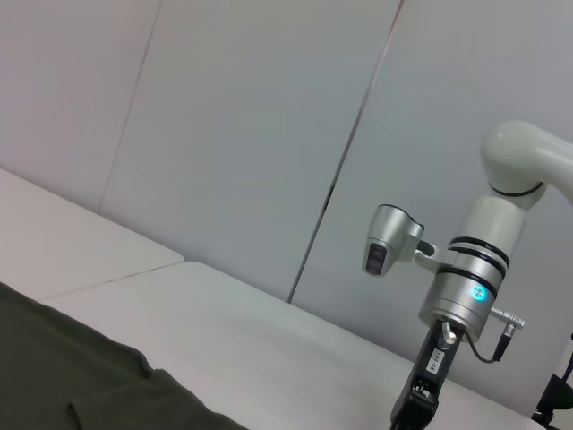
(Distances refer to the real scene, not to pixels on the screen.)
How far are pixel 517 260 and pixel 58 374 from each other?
618mm

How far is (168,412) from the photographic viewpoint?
0.466m

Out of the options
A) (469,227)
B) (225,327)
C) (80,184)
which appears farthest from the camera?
(80,184)

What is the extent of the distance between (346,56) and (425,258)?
1.306ft

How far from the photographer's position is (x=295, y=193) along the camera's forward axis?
2.874 ft

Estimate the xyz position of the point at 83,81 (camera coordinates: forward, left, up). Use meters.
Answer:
(0.977, 0.349, 0.243)

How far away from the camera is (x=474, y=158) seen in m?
0.788

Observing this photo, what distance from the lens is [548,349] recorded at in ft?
2.567

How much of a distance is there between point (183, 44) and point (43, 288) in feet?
1.576

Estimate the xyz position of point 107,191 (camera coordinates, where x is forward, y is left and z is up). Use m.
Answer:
(0.984, 0.310, 0.049)

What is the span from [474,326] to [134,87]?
2.303ft

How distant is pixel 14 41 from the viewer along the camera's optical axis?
1.011m

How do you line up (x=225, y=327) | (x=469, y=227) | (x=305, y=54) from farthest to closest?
(x=305, y=54), (x=225, y=327), (x=469, y=227)

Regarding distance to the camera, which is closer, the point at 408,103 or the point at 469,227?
the point at 469,227

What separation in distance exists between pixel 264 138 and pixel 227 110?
79 millimetres

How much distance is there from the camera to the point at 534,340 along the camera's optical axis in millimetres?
787

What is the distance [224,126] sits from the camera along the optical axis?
0.903 metres

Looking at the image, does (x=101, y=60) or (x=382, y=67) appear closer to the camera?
(x=382, y=67)

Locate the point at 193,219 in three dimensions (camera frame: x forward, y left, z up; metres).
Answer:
(0.937, 0.149, -0.002)

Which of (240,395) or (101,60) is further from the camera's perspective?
(101,60)

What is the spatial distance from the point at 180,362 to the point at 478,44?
585 mm

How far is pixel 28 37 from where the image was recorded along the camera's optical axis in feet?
3.288

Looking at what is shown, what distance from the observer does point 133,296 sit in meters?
0.696
